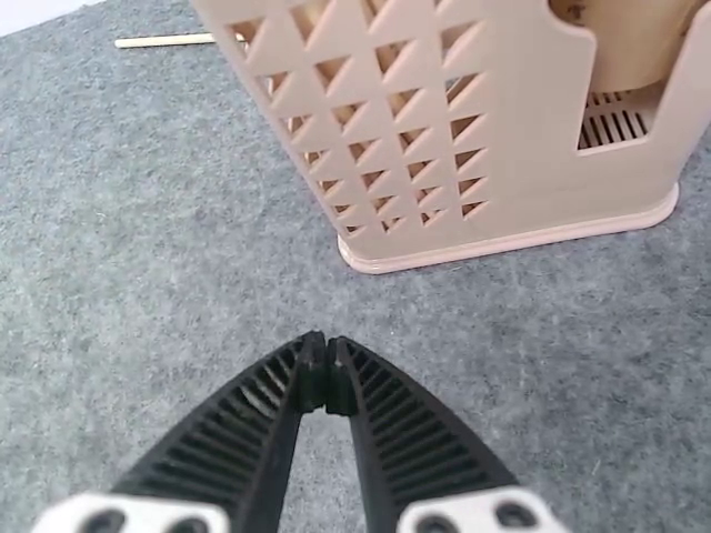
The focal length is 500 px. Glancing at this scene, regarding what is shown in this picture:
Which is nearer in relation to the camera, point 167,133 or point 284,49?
point 284,49

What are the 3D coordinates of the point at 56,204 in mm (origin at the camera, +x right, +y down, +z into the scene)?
(-187, -37, 303)

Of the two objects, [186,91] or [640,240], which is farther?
[186,91]

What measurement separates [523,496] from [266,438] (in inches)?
1.80

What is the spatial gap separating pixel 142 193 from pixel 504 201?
0.679 feet

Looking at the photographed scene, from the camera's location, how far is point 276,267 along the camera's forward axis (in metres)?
0.24

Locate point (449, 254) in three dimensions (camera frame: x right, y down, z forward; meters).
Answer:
(0.036, -0.005, 0.217)

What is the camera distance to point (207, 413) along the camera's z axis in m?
0.10

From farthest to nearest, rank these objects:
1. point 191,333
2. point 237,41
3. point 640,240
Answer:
point 191,333 > point 640,240 > point 237,41

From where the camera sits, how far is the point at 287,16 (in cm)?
11.4

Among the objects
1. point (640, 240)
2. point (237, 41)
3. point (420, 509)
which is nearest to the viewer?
point (420, 509)

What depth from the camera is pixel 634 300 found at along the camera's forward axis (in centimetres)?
19.3

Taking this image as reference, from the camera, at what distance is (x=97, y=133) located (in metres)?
0.33

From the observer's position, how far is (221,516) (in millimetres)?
72

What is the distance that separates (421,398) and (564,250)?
0.13 metres

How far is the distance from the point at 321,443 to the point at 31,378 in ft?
0.51

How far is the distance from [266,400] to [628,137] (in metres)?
0.14

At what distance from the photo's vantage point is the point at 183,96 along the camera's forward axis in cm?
32.0

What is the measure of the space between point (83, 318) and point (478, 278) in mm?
198

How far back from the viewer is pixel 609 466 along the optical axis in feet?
0.56

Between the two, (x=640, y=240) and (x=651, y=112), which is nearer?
(x=651, y=112)

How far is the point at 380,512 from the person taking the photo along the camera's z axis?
7.9 centimetres

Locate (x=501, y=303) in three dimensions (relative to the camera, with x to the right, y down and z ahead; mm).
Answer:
(56, 15, 206)
